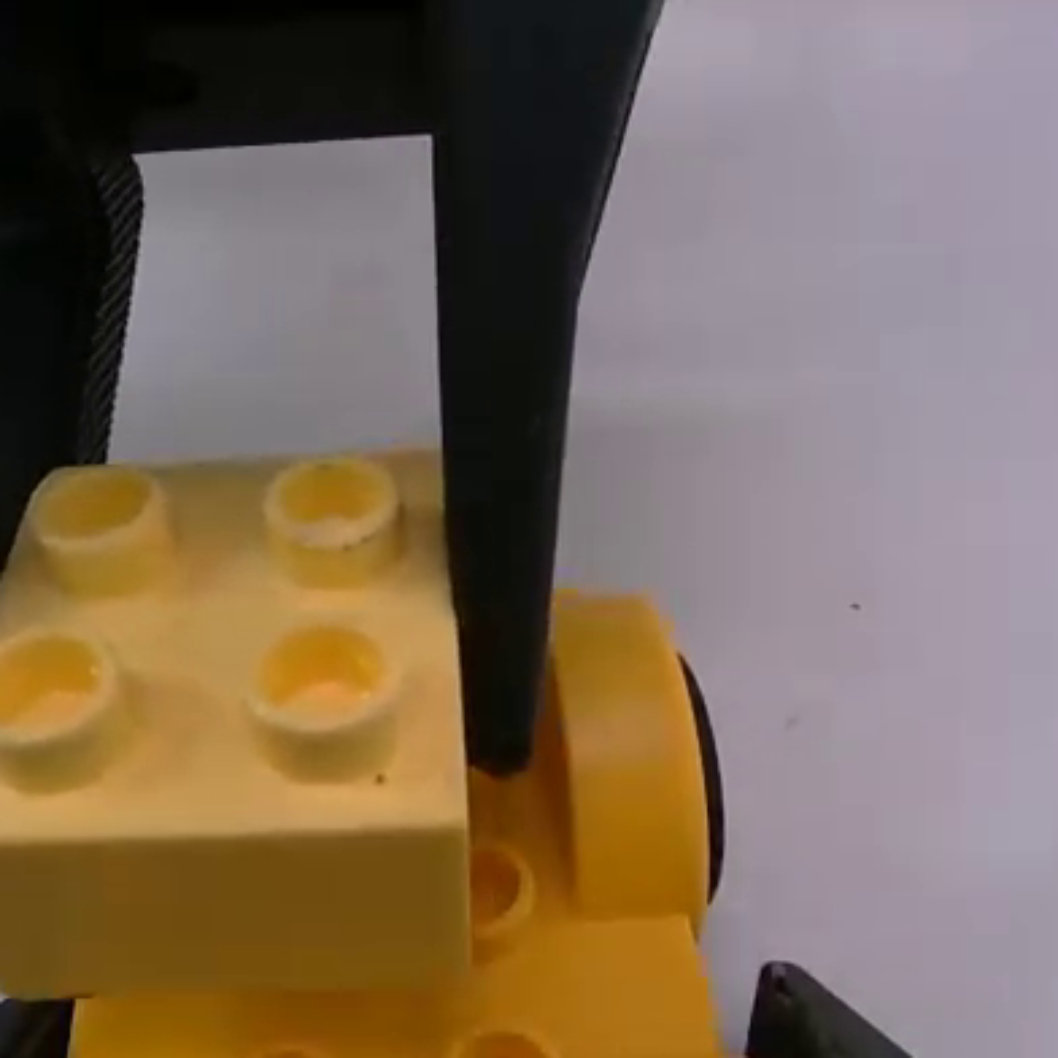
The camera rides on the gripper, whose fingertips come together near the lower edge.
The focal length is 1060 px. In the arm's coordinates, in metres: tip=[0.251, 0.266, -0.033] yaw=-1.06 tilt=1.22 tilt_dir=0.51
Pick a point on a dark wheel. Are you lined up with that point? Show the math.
Dark wheel: pixel (713, 786)
Where the gripper would land if lowered vertically: (416, 1031)
Gap right in the picture ≈ 0.027 m
Gap up in the picture ≈ 0.016 m
Picture right, in the arm's axes = (cos(yaw), sin(yaw)) = (cos(-1.06), sin(-1.06)) = (0.489, -0.872)
Picture up, in the arm's axes = (-sin(yaw), cos(yaw)) = (0.872, 0.489)
Move = gap right × picture right + gap up × picture up = 0.027 × (0.489, -0.872) + 0.016 × (0.872, 0.489) = (0.027, -0.016) m
Target = tip + move = (0.251, 0.266) + (0.027, -0.016) = (0.278, 0.250) m
Distance to move = √(0.027² + (-0.016)²) = 0.031 m
Lined up (within 0.02 m)? 0.031 ≥ 0.02, so no
